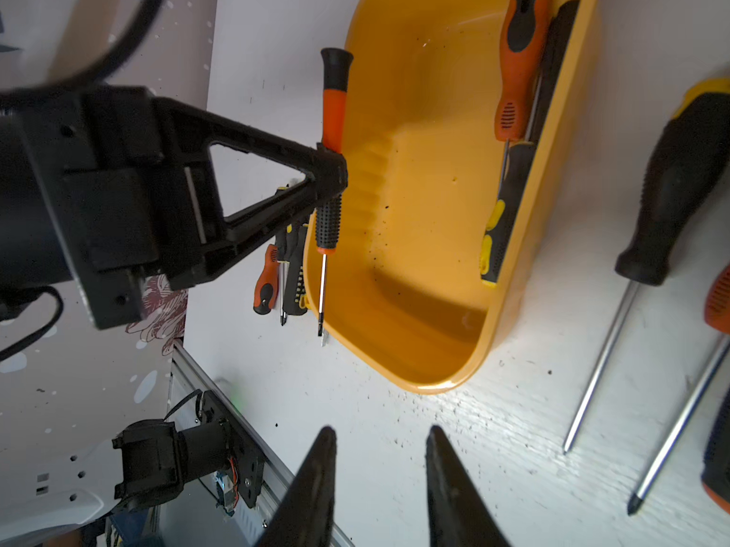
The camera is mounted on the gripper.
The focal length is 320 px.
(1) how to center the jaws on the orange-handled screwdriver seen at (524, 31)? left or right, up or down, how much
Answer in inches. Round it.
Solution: 3 in to the right and 5 in up
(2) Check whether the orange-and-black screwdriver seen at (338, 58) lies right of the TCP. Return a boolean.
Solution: False
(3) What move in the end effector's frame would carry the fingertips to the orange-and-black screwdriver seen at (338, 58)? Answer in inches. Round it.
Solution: 1 in to the left, 4 in up and 4 in forward
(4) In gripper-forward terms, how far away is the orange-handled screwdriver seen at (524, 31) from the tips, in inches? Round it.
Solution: About 6 in
